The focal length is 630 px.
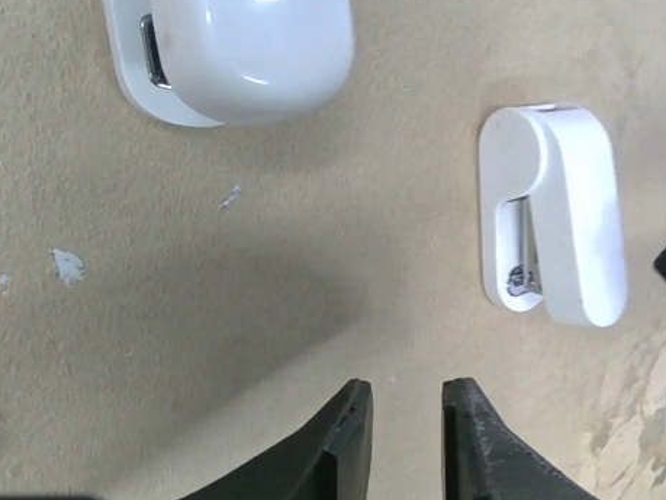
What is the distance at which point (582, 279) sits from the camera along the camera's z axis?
0.542 feet

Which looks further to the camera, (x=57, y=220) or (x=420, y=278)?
(x=420, y=278)

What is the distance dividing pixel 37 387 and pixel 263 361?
49 mm

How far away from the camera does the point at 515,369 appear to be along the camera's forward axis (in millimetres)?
214

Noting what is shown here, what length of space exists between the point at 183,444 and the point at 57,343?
0.038 m

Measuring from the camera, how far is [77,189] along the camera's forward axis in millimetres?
136

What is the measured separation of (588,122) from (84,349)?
13.9 cm

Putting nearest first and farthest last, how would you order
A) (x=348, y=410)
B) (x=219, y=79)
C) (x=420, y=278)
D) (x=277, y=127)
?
(x=219, y=79), (x=348, y=410), (x=277, y=127), (x=420, y=278)

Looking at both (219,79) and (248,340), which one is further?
(248,340)

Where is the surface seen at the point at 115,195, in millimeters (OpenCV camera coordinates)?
(-44, -11, 139)

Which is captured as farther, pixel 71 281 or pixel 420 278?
pixel 420 278

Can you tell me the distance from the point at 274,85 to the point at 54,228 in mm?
61

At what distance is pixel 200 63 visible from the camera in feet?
0.317

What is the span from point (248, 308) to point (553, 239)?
85 millimetres

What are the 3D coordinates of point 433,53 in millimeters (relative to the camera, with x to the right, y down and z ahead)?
(28, -54, 174)

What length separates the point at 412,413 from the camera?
0.192 metres

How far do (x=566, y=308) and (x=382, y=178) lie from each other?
65 mm

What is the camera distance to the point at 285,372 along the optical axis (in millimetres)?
166

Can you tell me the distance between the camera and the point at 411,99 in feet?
0.565

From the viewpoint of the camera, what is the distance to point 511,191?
17.8cm

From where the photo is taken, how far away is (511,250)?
191 mm

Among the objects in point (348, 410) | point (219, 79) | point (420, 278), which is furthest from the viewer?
point (420, 278)

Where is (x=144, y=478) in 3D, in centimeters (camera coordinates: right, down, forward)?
(-4.3, 5.3, 15.2)
